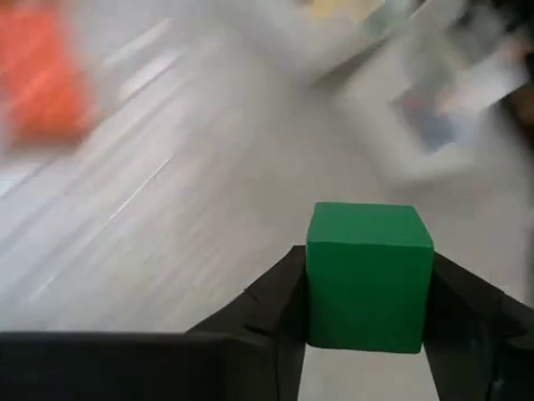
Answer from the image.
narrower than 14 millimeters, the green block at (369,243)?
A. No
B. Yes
A. No
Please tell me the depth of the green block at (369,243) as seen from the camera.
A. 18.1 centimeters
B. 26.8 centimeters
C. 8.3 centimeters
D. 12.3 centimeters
C. 8.3 centimeters
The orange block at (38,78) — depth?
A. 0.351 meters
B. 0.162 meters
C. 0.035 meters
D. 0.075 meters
B. 0.162 meters
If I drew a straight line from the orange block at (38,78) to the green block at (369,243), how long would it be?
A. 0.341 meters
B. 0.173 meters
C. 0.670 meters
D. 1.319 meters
B. 0.173 meters
